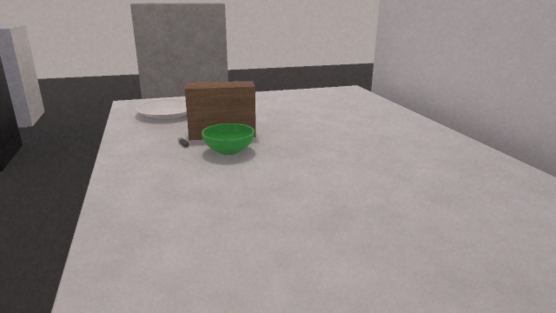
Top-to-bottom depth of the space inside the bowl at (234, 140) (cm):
2.9 centimeters
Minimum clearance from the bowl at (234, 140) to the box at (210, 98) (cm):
2.0 centimeters
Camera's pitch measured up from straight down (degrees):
68 degrees
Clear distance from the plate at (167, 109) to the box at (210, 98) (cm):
7.4 centimeters
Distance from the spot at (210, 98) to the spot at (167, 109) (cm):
24.6 centimeters
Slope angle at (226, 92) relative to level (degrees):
89 degrees
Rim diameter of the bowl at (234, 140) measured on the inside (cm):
8.3 centimeters
